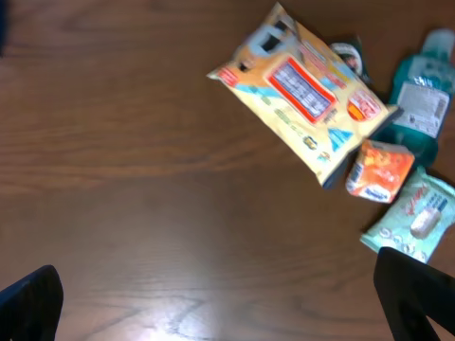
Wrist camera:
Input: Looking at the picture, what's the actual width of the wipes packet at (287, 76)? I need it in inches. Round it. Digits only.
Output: 5
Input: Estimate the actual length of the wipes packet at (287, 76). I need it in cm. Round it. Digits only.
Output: 20
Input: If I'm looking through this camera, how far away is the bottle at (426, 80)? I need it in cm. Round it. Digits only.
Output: 39
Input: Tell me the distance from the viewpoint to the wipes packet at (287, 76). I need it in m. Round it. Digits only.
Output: 0.39
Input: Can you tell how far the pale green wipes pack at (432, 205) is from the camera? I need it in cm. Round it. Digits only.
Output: 38
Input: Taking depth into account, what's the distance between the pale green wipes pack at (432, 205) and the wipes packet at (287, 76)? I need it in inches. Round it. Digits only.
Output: 10
